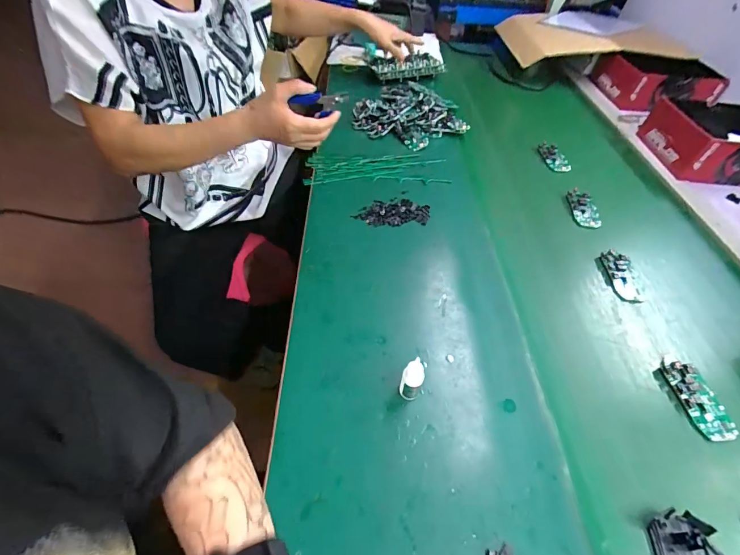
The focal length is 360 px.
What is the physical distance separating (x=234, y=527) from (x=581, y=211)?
675 millimetres

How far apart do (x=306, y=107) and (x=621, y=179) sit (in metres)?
0.696

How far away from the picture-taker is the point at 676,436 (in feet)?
1.299

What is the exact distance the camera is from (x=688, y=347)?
0.474 metres

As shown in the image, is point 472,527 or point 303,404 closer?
point 472,527

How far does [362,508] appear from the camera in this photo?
0.336 m

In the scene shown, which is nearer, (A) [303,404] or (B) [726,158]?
(A) [303,404]

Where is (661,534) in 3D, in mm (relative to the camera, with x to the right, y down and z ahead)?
(270, 238, 333)

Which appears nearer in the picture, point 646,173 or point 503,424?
point 503,424

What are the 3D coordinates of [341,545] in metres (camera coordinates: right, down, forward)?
(-0.025, 0.237, 0.318)

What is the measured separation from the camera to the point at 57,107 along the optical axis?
0.604 meters

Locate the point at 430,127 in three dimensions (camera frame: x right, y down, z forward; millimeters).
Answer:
(129, -319, 763)

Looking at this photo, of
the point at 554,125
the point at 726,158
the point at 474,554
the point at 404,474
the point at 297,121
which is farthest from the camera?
the point at 554,125

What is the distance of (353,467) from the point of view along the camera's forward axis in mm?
359

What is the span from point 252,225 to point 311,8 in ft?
1.765

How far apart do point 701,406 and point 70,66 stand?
0.954 metres

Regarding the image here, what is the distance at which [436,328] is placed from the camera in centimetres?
46.0

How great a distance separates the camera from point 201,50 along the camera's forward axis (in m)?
0.634

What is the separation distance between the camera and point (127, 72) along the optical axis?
1.913ft

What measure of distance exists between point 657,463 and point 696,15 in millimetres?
1245

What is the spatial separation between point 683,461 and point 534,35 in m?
1.305

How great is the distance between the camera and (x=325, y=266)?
529 mm

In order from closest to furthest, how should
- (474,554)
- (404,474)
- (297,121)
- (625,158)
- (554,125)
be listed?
(474,554)
(404,474)
(297,121)
(625,158)
(554,125)
